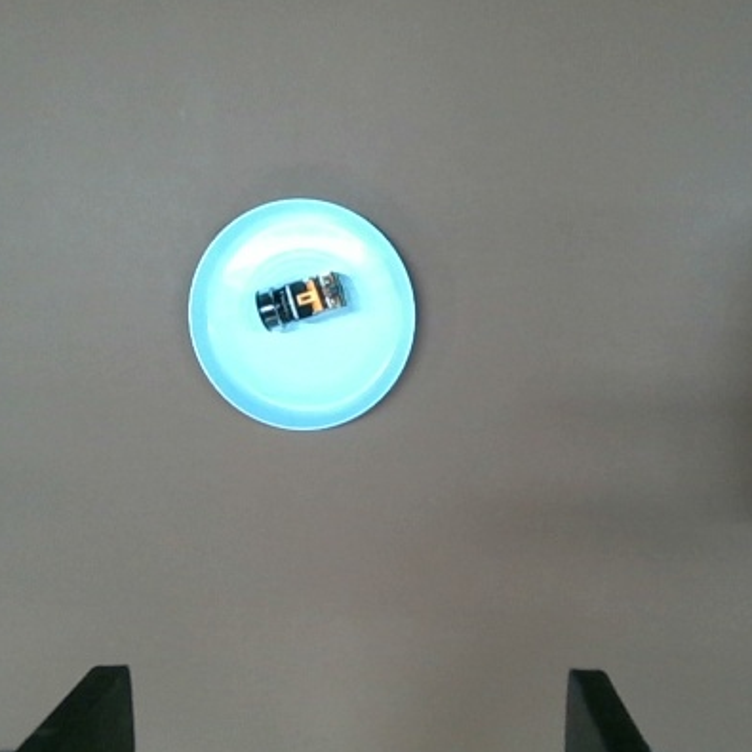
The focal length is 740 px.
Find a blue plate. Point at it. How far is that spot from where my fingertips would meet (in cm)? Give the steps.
Where the fingertips would meet: pixel (350, 709), depth ~ 16.4 cm
Blue plate: pixel (316, 374), depth ~ 61.8 cm
Ahead = object depth - fingertip depth = 61.8 - 16.4 = 45.4 cm
Right of the fingertips ~ -5.6 cm
Down from the fingertips ~ -11.0 cm
Total distance = sqrt(ahead**2 + right**2 + down**2) = sqrt(45.4**2 + (-5.6)**2 + (-11.0)**2) = 47.0 cm
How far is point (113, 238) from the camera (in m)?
0.613
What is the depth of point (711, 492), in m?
0.619
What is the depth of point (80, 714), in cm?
12.8
